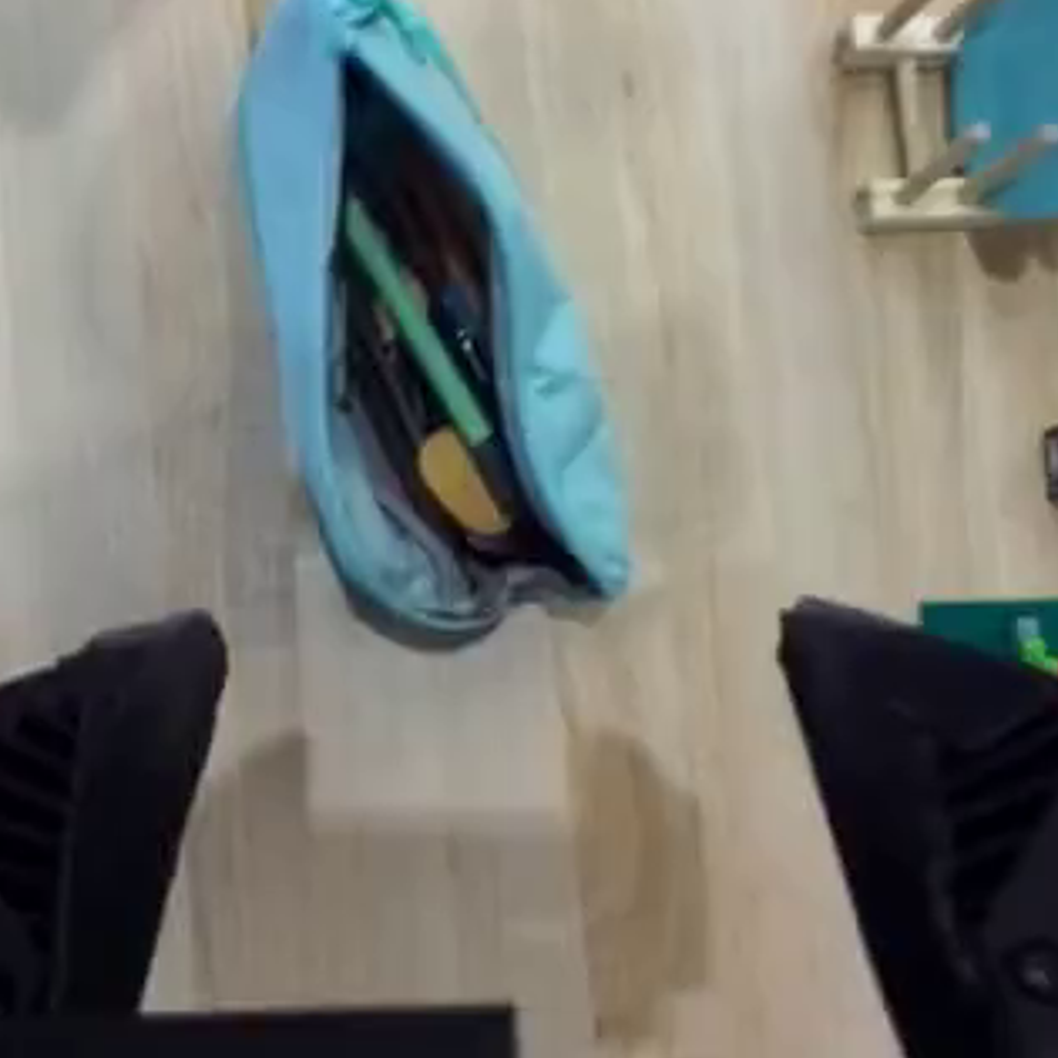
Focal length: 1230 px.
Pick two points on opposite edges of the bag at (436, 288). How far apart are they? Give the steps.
Physical span: about 8.3 cm
Opposite edges: (273, 330), (544, 262)
Span in pixels = sqrt((544 - 273)^2 + (330 - 262)^2) = 279 px
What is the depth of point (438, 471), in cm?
42.1
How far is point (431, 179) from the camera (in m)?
0.421
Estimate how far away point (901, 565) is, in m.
0.477
